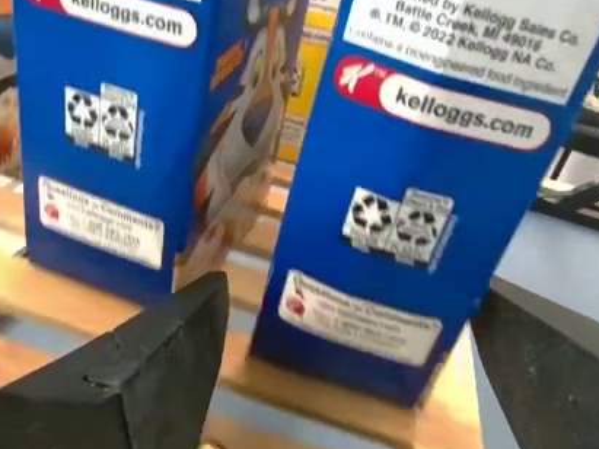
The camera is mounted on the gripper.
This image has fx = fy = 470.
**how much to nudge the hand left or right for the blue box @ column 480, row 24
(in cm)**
1.4cm to the right

